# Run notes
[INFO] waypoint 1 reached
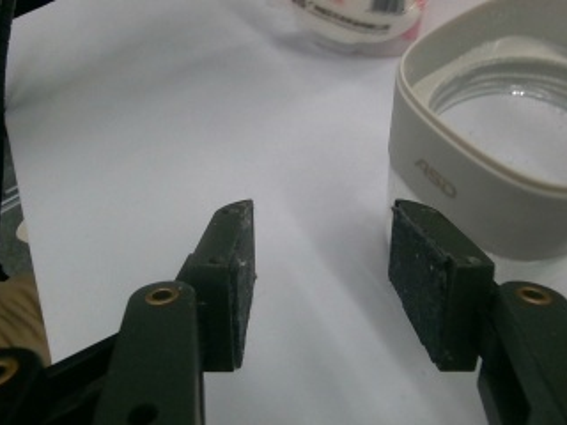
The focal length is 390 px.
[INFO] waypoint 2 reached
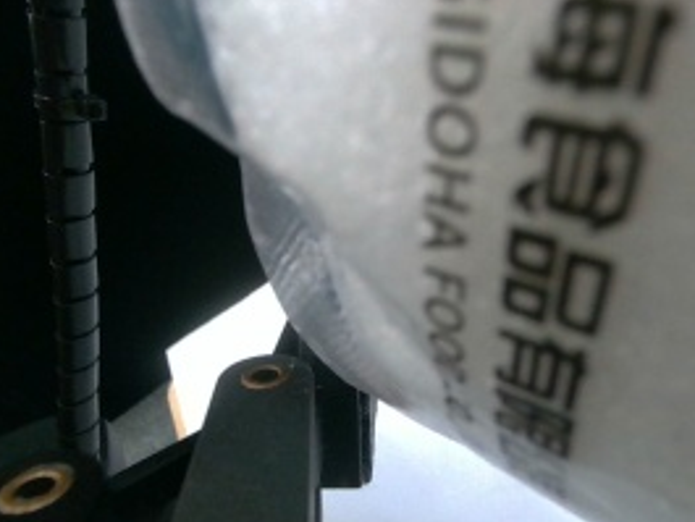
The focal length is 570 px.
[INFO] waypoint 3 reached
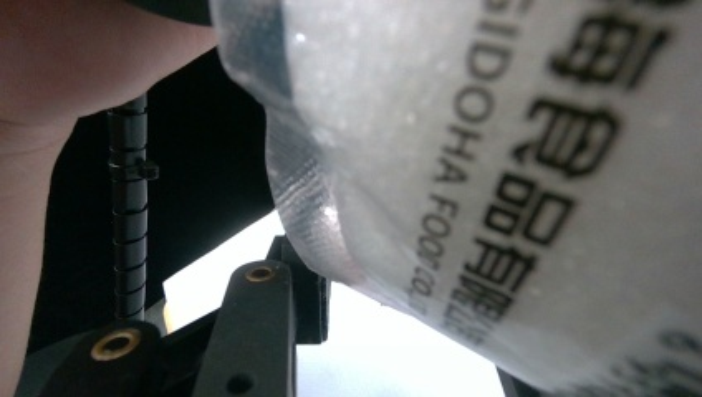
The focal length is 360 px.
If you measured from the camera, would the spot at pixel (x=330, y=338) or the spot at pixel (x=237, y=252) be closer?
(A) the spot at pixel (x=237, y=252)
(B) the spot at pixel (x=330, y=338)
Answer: B
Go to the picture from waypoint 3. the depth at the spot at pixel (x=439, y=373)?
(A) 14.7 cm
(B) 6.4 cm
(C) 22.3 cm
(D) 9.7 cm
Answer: C
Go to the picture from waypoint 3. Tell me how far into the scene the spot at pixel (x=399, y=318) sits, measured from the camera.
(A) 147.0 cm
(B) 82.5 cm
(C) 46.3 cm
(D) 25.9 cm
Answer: D
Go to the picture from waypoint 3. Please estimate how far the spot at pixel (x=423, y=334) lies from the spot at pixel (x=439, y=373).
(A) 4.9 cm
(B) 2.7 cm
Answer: B
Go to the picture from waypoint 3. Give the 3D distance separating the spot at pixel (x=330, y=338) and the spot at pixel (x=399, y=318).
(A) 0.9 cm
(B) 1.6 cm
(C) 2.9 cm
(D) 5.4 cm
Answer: D
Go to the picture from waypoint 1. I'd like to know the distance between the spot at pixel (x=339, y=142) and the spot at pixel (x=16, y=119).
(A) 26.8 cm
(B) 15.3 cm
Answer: A
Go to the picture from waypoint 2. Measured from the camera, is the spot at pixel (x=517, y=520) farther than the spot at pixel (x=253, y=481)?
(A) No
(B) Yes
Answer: B
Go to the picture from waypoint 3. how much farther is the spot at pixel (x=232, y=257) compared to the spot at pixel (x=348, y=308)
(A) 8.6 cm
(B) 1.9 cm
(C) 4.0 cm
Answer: A
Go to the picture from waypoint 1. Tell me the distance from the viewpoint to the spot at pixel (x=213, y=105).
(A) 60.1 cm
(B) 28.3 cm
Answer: B
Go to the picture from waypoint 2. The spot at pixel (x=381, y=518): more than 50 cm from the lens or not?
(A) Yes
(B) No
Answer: B
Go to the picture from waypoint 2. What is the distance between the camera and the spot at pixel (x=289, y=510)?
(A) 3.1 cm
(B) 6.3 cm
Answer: B
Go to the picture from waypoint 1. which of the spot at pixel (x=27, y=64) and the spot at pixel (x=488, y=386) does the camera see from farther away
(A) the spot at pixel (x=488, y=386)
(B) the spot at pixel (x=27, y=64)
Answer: B
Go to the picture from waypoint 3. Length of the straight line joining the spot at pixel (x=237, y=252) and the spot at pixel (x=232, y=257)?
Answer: 0.7 cm
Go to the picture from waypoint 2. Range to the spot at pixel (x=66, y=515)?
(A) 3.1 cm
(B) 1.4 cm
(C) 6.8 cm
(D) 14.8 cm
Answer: C
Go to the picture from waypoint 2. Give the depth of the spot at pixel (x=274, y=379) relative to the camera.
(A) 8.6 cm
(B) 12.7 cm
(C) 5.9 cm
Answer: A
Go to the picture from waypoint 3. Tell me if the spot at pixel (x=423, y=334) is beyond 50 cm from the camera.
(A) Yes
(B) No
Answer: B
